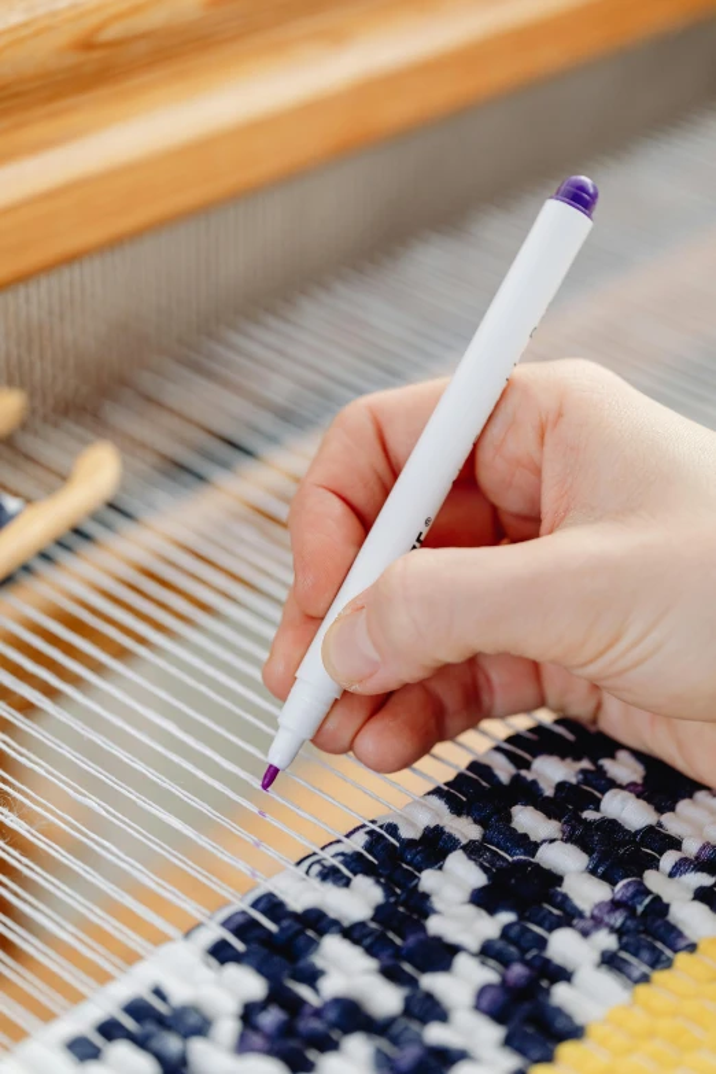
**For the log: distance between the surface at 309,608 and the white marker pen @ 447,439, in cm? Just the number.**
4.3

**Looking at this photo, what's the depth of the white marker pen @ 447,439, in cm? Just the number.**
43.3

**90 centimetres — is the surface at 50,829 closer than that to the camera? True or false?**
True.

